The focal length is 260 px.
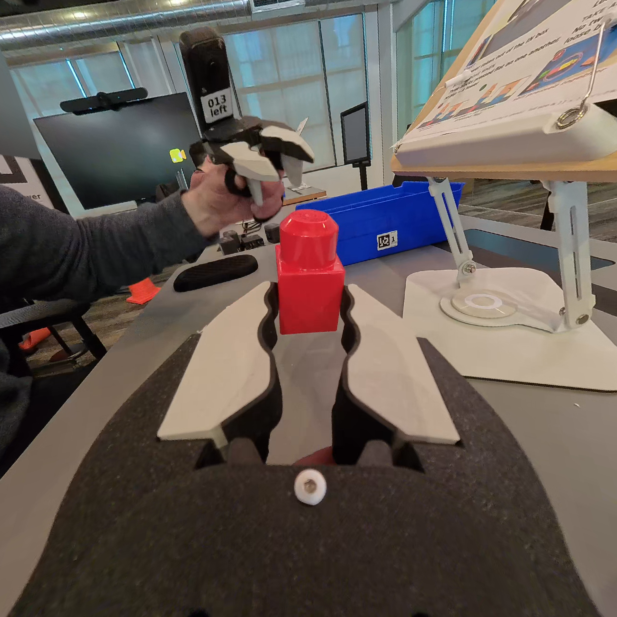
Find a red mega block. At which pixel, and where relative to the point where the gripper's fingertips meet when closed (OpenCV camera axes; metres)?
(308, 290), offset (-0.001, 0.002, -0.018)

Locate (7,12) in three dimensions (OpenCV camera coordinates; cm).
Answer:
(-351.4, -345.4, 301.9)

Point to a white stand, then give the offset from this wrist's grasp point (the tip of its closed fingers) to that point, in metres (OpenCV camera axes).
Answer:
(500, 334), offset (0.188, 0.036, 0.111)

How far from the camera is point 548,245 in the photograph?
1.369 feet

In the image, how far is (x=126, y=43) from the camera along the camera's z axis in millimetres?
3538

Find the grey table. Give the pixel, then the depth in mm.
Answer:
(566,467), 152 mm

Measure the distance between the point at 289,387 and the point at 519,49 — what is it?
35.5cm

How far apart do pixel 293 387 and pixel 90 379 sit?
26.7 cm

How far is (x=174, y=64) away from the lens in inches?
147.49

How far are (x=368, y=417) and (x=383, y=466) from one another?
1.3 centimetres

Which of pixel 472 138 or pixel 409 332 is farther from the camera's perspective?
pixel 472 138

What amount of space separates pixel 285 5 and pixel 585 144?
16.292 ft

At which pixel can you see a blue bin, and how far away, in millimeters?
(384, 220), 464 millimeters

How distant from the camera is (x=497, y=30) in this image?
263 mm

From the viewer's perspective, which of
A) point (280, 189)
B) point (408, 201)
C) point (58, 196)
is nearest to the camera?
point (280, 189)

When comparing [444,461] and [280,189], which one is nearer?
[444,461]

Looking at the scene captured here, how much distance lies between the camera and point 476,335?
0.259 meters

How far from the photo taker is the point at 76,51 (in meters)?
3.500

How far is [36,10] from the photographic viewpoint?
3.074m

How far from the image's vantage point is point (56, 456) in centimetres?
22.6

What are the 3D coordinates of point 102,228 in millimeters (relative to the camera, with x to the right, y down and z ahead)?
(-316, -122, 396)
